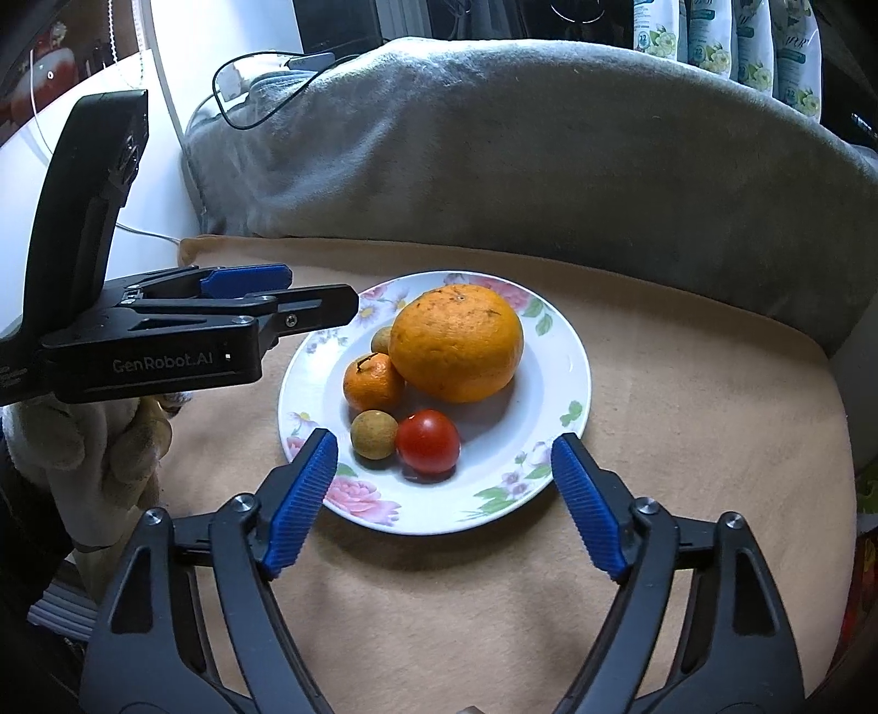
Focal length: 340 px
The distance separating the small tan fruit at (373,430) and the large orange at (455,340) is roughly 6.2 cm.
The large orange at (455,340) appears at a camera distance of 16.1 cm.
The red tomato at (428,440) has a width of 3.1 cm.
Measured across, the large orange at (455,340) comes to 6.9 cm.
